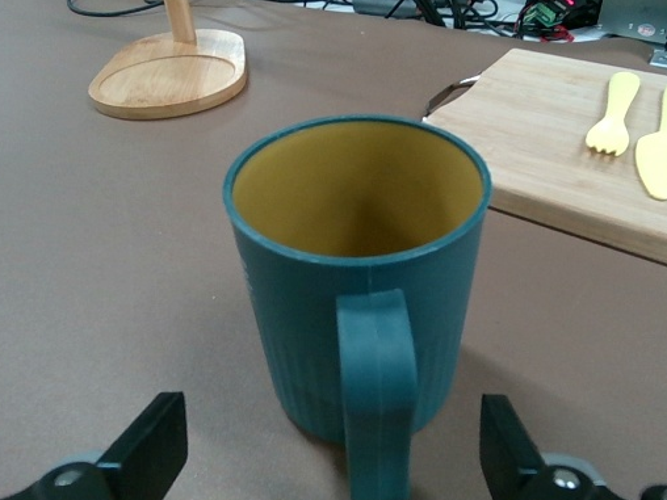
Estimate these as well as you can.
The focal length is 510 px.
(1) Ignore everything else; how wide is the cup near x=355, y=265?
A: 0.071 m B: 0.035 m
Solution: A: 0.071 m
(2) Measure the cup near x=355, y=265 for me, longest side.
A: 0.119 m B: 0.409 m C: 0.271 m D: 0.180 m
Solution: A: 0.119 m
